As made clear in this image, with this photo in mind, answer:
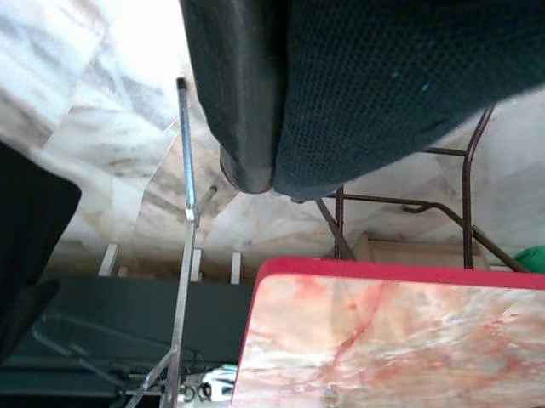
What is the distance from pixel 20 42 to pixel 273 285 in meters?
0.967

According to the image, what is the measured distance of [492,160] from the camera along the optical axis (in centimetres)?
115.0

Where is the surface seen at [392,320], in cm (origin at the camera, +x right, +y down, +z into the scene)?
(13.1, 12.3, 37.3)

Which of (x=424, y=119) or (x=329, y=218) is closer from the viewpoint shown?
(x=424, y=119)

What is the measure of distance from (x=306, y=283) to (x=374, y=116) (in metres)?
0.266

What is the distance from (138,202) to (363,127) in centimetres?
142.0

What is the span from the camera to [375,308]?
354mm

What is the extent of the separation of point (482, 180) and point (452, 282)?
1091mm

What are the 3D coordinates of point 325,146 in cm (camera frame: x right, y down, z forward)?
(1.2, -1.4, 7.5)

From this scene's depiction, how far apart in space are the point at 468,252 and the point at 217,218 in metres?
0.939

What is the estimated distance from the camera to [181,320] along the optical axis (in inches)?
28.16

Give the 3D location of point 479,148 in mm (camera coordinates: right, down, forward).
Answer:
(678, -200, 1107)

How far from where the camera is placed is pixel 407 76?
0.208 ft

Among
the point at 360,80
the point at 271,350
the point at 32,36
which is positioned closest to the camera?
the point at 360,80

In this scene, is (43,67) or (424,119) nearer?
(424,119)

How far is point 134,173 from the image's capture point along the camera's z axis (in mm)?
1240

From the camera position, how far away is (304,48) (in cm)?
6.8

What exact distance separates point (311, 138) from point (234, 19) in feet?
0.093

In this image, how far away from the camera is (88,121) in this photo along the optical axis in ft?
3.436

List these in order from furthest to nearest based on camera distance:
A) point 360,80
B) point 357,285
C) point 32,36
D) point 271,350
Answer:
point 32,36, point 271,350, point 357,285, point 360,80

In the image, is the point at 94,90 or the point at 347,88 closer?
the point at 347,88

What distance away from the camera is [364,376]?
0.497 metres

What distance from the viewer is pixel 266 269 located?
318 mm
